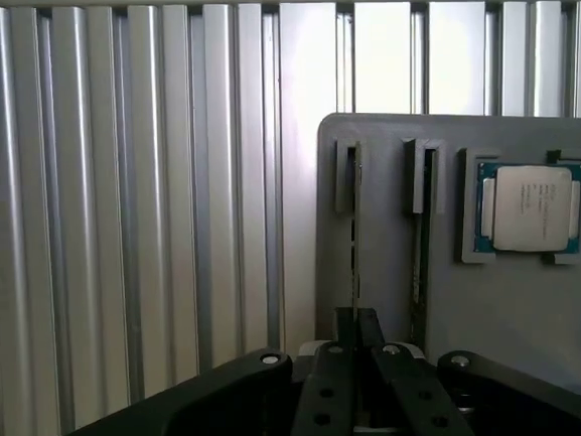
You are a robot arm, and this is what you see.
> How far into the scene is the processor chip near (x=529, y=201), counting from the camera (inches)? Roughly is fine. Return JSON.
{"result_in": 8}
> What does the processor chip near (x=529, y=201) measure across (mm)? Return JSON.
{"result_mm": 51}
